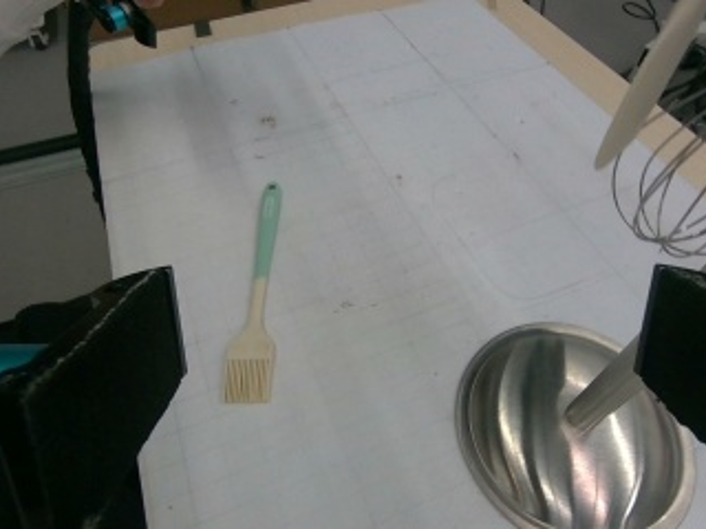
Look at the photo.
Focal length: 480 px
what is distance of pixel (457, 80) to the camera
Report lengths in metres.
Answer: 0.537
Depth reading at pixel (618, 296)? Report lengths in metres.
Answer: 0.364
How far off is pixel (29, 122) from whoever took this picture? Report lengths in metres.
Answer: 1.499
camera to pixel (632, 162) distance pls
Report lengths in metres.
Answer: 0.454
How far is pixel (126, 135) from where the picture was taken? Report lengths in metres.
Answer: 0.487
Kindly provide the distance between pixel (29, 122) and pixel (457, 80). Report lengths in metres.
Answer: 1.502
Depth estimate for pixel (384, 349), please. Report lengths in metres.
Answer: 0.342
